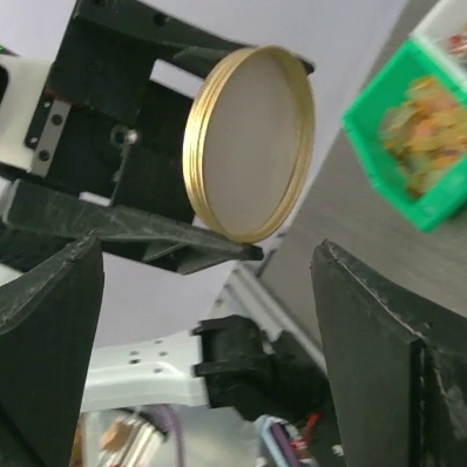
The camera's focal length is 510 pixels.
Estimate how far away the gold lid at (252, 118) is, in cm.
21.2
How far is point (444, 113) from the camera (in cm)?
54.8
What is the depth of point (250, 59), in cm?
20.2
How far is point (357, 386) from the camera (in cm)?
10.3
